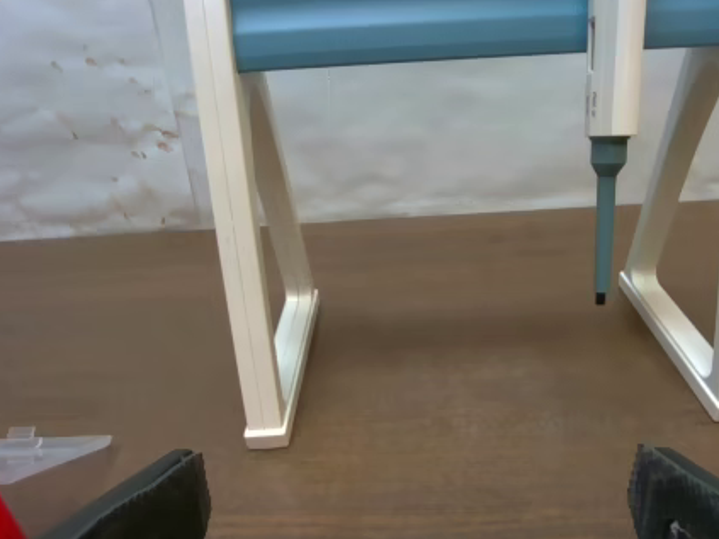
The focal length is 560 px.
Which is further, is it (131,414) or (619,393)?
(131,414)

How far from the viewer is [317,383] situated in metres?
0.397

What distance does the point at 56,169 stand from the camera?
0.640m

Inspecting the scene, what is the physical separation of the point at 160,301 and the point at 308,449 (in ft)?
0.810

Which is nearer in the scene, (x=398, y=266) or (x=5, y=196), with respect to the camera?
(x=398, y=266)

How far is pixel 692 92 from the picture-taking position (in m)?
0.318

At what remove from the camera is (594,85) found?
0.868 feet

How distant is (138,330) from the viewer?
0.484 metres

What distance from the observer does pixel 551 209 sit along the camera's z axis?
61.0cm

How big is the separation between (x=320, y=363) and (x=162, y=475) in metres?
0.332

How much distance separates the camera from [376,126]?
0.596m

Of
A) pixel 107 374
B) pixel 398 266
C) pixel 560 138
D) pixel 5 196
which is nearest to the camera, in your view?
pixel 107 374

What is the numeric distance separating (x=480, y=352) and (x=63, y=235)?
1.679 feet

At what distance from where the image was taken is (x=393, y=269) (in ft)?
1.739

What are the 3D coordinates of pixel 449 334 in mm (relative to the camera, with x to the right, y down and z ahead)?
(71, 50, 429)

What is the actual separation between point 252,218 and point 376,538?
0.180 meters

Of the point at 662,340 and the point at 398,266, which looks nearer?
the point at 662,340

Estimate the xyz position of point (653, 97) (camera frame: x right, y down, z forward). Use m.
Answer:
(0.309, -0.181, 0.559)

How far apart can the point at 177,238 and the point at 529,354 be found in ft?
1.369

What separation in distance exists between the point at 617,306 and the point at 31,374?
1.509ft

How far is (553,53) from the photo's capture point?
0.281 metres

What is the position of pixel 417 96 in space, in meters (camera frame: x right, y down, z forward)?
(0.061, -0.180, 0.579)

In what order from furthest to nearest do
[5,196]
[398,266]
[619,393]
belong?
[5,196]
[398,266]
[619,393]
